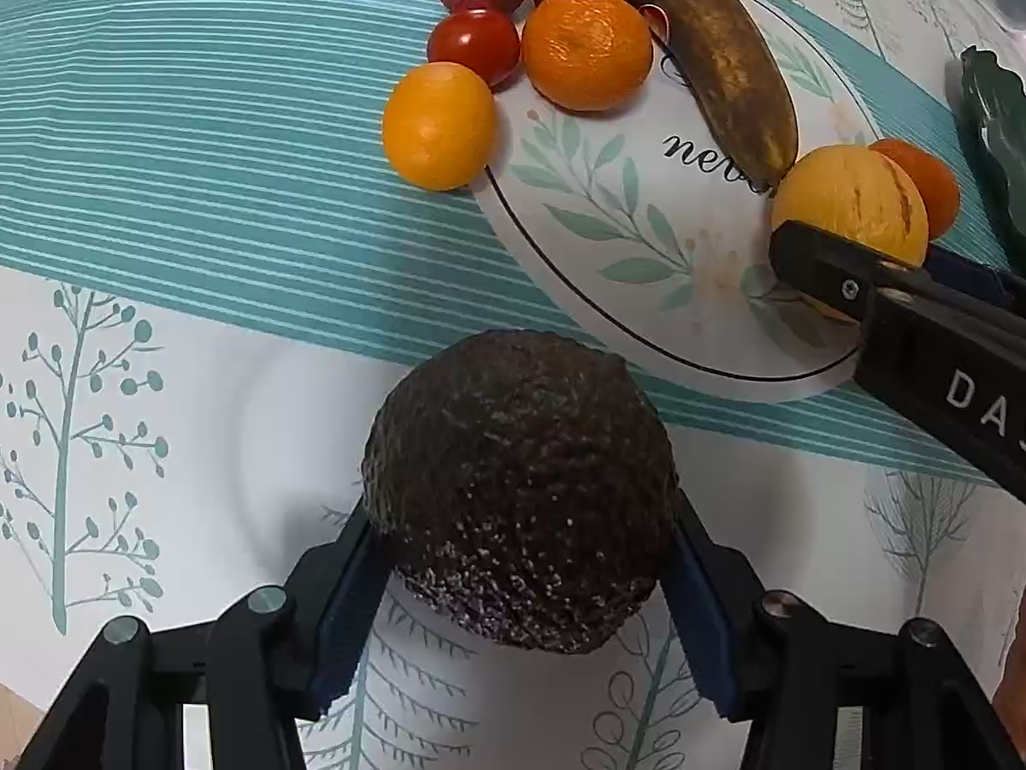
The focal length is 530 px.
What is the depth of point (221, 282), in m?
0.13
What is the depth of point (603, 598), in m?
0.09
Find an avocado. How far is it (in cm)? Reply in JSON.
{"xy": [517, 464], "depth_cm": 8.3}
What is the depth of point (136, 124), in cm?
12.8
